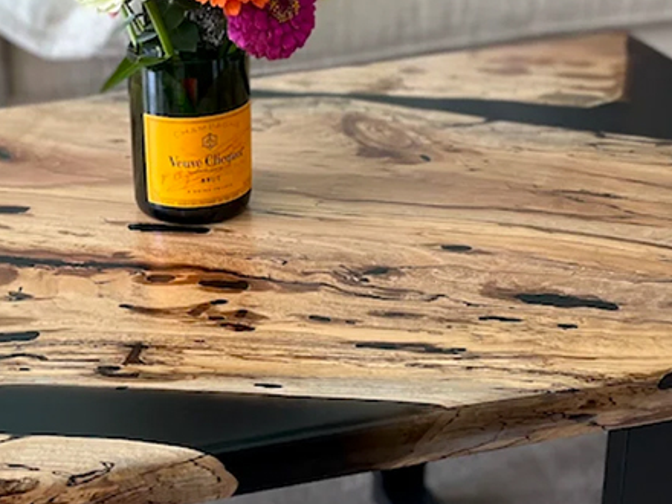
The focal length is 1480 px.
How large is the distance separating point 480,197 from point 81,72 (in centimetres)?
78

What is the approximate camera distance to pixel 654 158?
1.24 metres

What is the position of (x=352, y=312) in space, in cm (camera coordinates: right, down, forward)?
(1, 4, 98)

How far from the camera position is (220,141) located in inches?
42.1

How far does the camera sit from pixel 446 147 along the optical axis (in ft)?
4.10

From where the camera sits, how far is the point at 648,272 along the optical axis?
1.04 meters

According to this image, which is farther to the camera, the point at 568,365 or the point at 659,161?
the point at 659,161

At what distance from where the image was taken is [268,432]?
84 cm

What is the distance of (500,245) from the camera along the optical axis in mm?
1079

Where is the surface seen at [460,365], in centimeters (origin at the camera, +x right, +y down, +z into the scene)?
(7, 7, 91)

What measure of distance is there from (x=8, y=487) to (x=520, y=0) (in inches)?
51.5

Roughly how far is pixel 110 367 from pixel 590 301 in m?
0.32

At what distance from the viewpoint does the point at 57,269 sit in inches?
40.4

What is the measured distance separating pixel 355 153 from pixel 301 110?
0.11 m

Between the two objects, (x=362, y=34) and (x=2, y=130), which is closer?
(x=2, y=130)

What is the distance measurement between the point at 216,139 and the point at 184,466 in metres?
0.32

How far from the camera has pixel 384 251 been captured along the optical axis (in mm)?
1064

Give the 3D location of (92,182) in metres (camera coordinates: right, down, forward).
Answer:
(-0.20, -0.06, 1.17)

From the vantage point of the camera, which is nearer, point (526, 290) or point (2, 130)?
point (526, 290)

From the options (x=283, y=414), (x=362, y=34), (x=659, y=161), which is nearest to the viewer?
(x=283, y=414)

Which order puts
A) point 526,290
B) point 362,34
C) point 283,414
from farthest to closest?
point 362,34 → point 526,290 → point 283,414

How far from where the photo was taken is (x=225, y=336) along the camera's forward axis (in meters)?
0.94

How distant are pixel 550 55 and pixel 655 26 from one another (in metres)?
0.65
